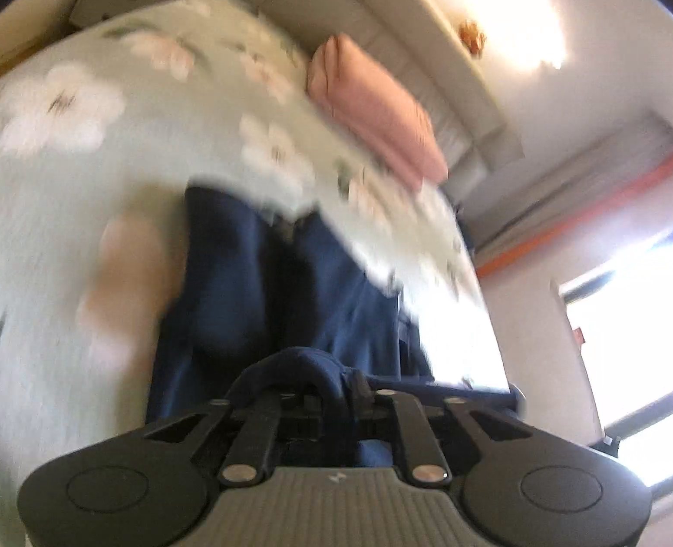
How far from the camera would you say the pink pillow near 378,109 is? Answer in a sentence. The pink pillow near 378,109 sits 0.961 m from the camera.
Find the distance between the navy blue zip sweatshirt near 261,287 and the cream headboard near 430,57. Answer in a sentence. The vector from the navy blue zip sweatshirt near 261,287 to the cream headboard near 430,57 has a length of 1.492 m.
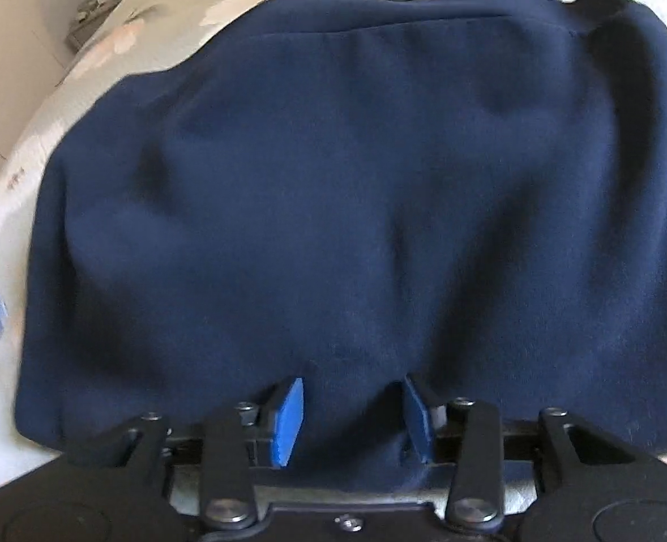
How far from the camera would you say the navy blue garment near 406,186 is? Answer in a sentence. The navy blue garment near 406,186 sits 0.187 m from the camera.
Find the distance between pixel 160,318 and the navy blue garment near 406,186. Answer in a sentence. The vector from pixel 160,318 to the navy blue garment near 406,186 has a length of 0.127 m.
